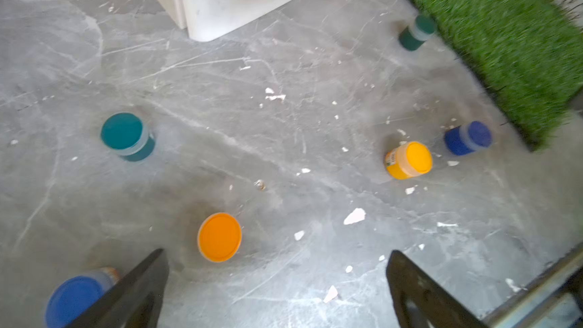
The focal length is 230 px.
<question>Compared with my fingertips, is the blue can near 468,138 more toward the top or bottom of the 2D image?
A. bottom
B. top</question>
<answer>B</answer>
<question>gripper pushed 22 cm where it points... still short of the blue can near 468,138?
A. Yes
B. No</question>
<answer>B</answer>
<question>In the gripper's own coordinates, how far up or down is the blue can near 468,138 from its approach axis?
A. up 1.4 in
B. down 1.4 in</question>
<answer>B</answer>
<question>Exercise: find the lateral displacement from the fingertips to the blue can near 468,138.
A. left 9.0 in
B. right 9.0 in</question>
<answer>B</answer>
